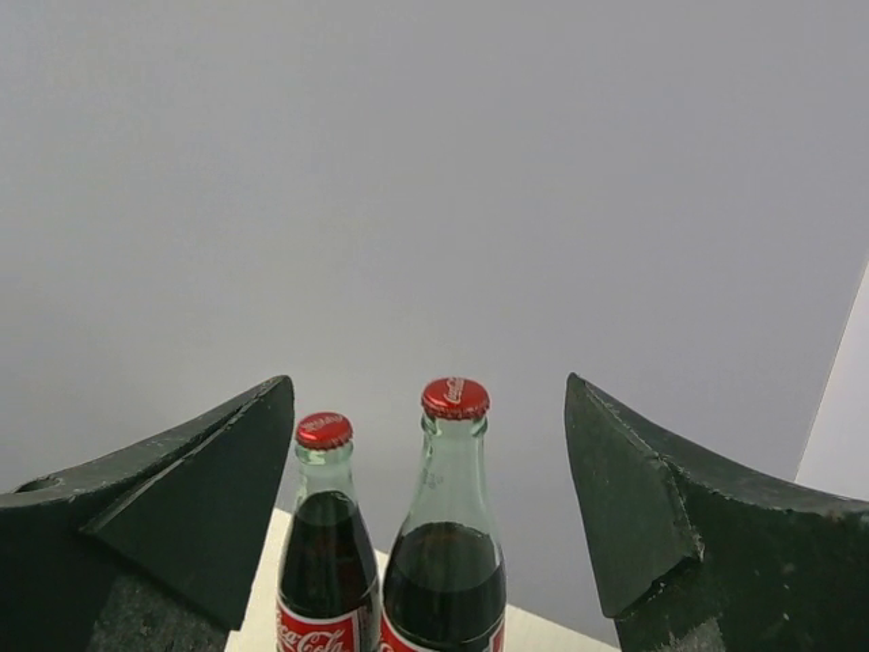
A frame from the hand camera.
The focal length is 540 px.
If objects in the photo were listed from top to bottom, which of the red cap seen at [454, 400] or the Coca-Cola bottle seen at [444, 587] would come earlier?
the red cap

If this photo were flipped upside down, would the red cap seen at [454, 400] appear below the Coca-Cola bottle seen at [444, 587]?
yes

